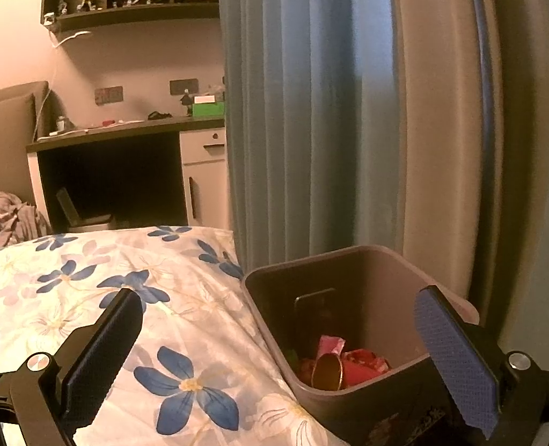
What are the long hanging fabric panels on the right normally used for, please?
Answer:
Covering a window
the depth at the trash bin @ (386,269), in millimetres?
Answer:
~472 mm
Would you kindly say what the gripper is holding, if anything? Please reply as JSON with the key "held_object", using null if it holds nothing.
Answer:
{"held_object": null}
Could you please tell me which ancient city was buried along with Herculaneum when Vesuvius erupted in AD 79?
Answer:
Pompeii
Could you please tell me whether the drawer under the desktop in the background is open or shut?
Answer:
The drawer is shut.
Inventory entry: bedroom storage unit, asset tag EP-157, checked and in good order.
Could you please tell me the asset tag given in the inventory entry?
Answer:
The asset tag is EP-157.
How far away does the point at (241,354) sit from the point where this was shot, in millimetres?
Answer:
~326 mm
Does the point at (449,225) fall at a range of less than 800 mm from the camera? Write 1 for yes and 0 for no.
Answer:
1
